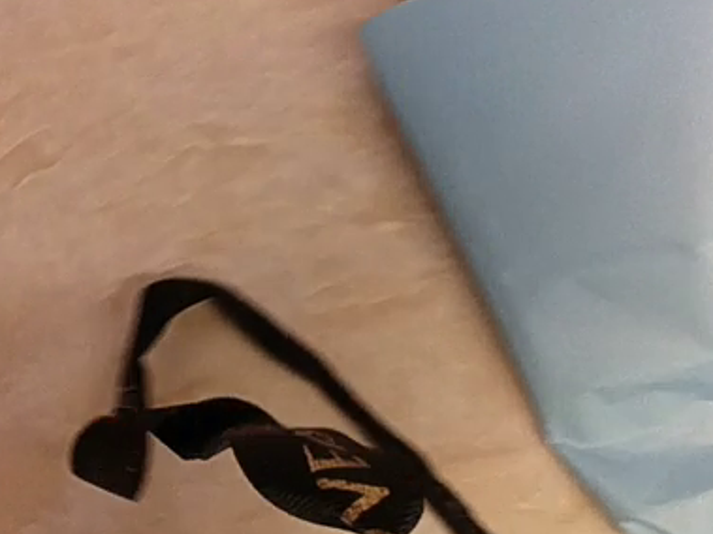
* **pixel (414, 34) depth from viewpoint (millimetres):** 321
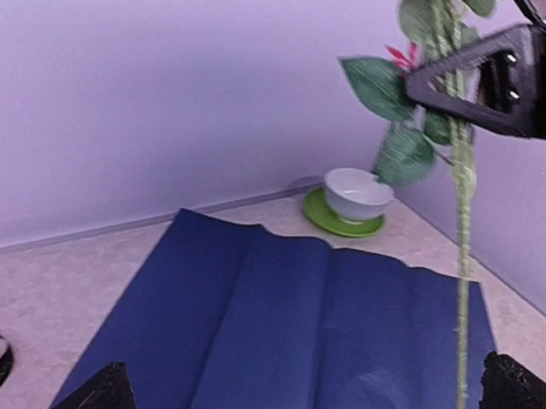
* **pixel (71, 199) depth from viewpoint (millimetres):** 572
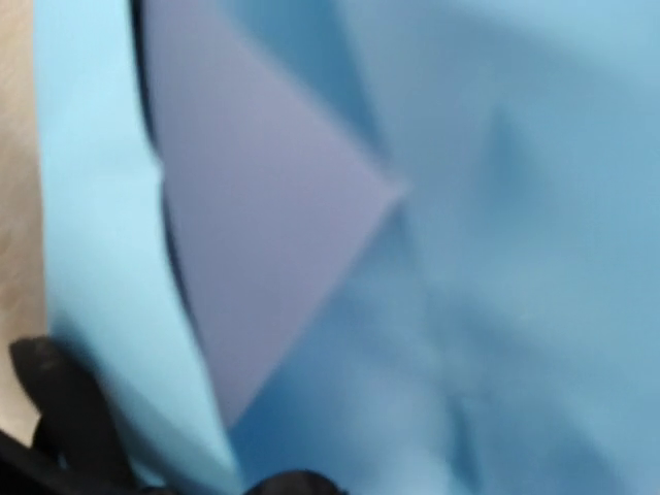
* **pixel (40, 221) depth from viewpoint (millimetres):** 279
